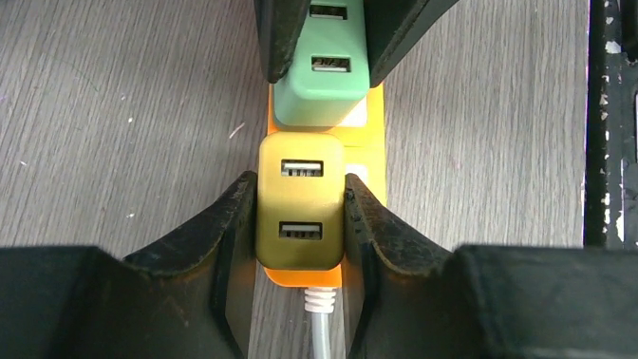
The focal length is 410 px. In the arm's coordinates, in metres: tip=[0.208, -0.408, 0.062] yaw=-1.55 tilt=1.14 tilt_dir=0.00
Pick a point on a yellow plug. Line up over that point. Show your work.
Yellow plug: at (302, 166)
Going straight down, the gripper lands at: (296, 183)
Error right in the image ≈ 0.001 m
Error up in the image ≈ 0.001 m
Image right, in the arm's axes = (cos(yaw), sin(yaw)) = (cos(-1.55), sin(-1.55)) = (0.021, -1.000)
Image up, in the arm's axes = (-sin(yaw), cos(yaw)) = (1.000, 0.021)
Move = error right × image right + error up × image up = 0.001 × (0.021, -1.000) + 0.001 × (1.000, 0.021) = (0.001, -0.001) m
Target = tip + move = (0.208, -0.408) + (0.001, -0.001) = (0.209, -0.409) m
Distance to move = √(0.001² + (-0.001)²) = 0.001 m
Lined up to begin with (within 0.02 m)? 0.001 < 0.02, so yes
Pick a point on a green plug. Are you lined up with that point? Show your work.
Green plug: at (325, 85)
Going straight down, the gripper lands at: (296, 183)
Error right in the image ≈ 0.008 m
Error up in the image ≈ 0.025 m
Image right, in the arm's axes = (cos(yaw), sin(yaw)) = (cos(-1.55), sin(-1.55)) = (0.021, -1.000)
Image up, in the arm's axes = (-sin(yaw), cos(yaw)) = (1.000, 0.021)
Move = error right × image right + error up × image up = 0.008 × (0.021, -1.000) + 0.025 × (1.000, 0.021) = (0.025, -0.007) m
Target = tip + move = (0.208, -0.408) + (0.025, -0.007) = (0.233, -0.415) m
Distance to move = √(0.025² + (-0.007)²) = 0.026 m
Lined up (within 0.02 m)? 0.026 ≥ 0.02, so no
